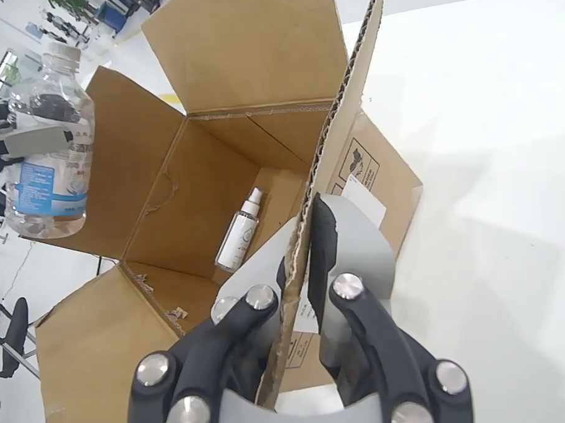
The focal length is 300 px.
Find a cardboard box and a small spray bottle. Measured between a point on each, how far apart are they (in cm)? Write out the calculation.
Cardboard box: at (251, 50), depth ≈ 24.6 cm
Small spray bottle: at (237, 240), depth ≈ 43.5 cm
Difference across the image ≈ 18.2 cm
Depth difference = 43.5 - 24.6 = 18.9 cm
Straight-line distance = √(difference across the image² + depth difference²) = √(18.2² + 18.9²) = 26.2 cm
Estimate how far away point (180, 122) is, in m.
0.372
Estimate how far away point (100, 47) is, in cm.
472.0
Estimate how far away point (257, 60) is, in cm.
24.9
